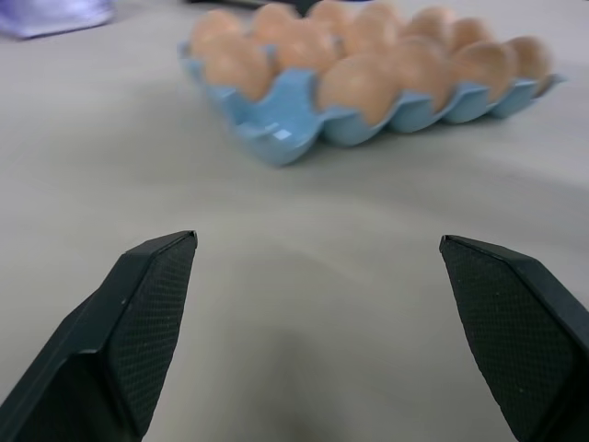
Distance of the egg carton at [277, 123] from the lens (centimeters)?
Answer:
Looks like 20.3 cm.
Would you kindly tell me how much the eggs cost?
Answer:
I can't tell from the photo.
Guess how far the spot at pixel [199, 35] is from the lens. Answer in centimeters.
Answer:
I'd estimate 23.2 cm.
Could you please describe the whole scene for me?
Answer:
A light blue tray of brown eggs sits on a pale, smooth surface, with at least one empty spot at its near corner. Two dark gripper fingers with textured inner pads reach in from the lower left and lower right. Part of a pale purple object is visible at the top left corner.
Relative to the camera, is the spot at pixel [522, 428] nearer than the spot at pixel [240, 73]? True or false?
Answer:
True.
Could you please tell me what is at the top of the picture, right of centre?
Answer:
It is a light blue tray holding brown eggs.
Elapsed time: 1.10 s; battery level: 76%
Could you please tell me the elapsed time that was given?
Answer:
1.10 s
